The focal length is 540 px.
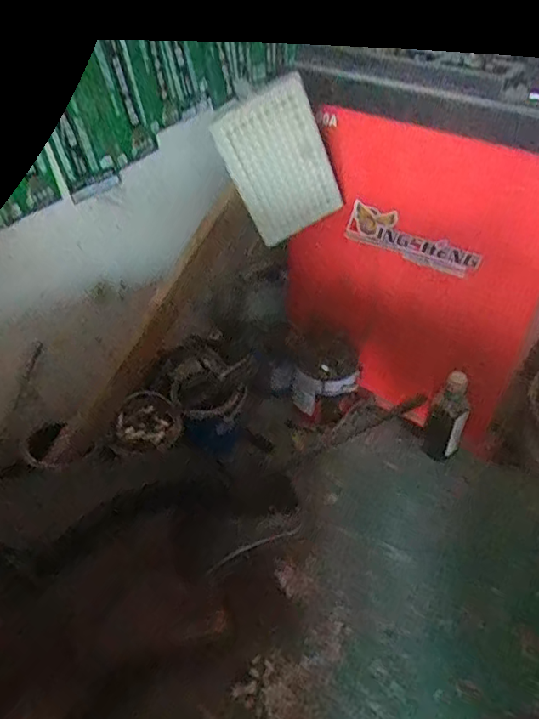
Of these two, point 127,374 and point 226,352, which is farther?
point 226,352

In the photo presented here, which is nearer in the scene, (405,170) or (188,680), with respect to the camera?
(188,680)

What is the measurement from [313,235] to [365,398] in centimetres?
44.3

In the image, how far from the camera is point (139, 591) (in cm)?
93.4

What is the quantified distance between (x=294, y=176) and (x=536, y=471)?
846mm

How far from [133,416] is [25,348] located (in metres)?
0.26

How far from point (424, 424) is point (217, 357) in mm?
559

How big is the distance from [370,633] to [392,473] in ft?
1.24

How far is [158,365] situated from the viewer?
1.34 metres

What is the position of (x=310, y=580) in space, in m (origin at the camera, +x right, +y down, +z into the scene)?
(0.081, 0.436, 1.066)

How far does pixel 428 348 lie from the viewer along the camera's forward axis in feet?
5.08

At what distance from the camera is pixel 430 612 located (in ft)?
3.42

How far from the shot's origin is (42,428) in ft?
3.73

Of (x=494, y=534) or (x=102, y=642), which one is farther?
(x=494, y=534)

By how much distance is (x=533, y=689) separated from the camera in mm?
933

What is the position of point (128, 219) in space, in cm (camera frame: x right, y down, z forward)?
(-29.8, -29.6, 114.5)

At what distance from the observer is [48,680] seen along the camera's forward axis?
84.0 centimetres

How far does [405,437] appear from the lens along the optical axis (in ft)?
4.43

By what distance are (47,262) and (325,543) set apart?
32.69 inches

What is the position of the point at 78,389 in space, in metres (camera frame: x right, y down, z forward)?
(-0.423, 0.067, 1.199)

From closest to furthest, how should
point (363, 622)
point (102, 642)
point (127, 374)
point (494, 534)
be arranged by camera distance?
point (102, 642), point (363, 622), point (494, 534), point (127, 374)

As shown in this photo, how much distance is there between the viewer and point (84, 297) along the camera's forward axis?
117.3 centimetres

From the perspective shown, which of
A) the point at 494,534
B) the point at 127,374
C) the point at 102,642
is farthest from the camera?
the point at 127,374
